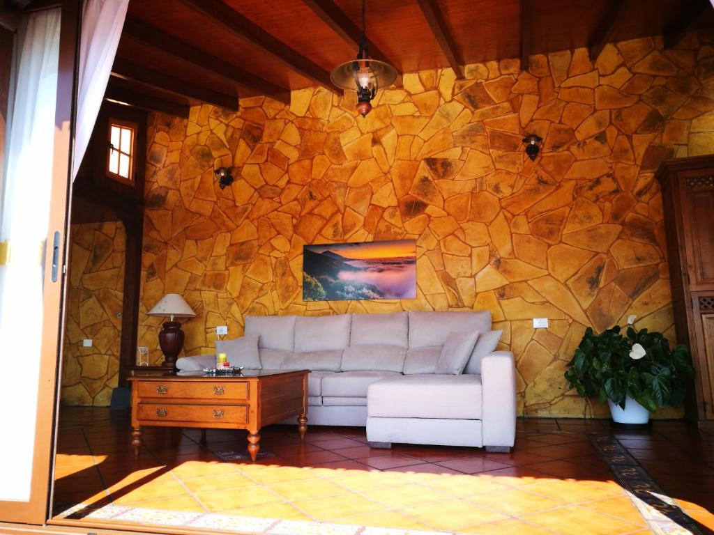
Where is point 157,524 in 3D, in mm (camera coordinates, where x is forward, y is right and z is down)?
(2111, -743, 955)

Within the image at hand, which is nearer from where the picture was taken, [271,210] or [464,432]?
[464,432]

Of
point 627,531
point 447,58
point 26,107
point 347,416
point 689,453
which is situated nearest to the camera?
point 627,531

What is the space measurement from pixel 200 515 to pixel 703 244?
14.5ft

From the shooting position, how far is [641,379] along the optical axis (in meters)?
4.47

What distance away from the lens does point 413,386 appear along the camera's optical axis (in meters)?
3.88

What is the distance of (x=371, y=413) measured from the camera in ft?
12.9

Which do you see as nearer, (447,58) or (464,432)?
(464,432)

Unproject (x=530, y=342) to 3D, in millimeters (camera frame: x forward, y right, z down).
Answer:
(5359, 1641, 707)

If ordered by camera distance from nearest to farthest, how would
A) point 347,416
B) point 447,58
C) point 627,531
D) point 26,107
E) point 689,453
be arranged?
point 627,531, point 26,107, point 689,453, point 347,416, point 447,58

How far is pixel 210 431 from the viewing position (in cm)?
462

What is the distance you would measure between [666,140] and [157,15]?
4730mm

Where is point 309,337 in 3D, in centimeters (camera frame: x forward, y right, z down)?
(552, -46, 68)

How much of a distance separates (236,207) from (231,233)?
312mm

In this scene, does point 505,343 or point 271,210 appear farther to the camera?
point 271,210

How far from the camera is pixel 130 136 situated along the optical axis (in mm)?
7039

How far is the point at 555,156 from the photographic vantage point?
18.1 ft

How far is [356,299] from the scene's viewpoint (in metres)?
5.93

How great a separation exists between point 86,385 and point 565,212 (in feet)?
19.0

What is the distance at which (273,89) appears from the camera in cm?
636

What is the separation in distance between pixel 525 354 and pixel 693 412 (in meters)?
1.41

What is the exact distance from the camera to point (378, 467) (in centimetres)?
330

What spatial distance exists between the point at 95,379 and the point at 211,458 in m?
3.99
